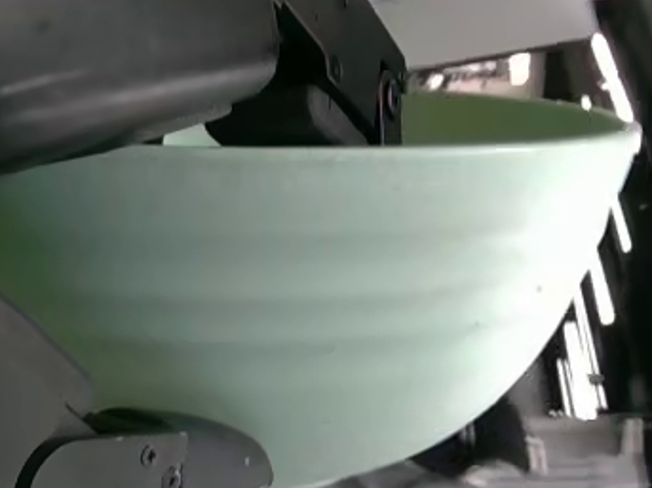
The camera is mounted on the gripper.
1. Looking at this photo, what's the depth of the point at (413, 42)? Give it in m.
1.18 m.
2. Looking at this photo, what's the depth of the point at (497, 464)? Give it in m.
2.00 m.
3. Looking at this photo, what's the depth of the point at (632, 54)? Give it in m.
4.96 m.
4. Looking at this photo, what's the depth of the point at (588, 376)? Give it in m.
4.99 m.
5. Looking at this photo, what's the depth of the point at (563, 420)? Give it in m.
4.90 m.
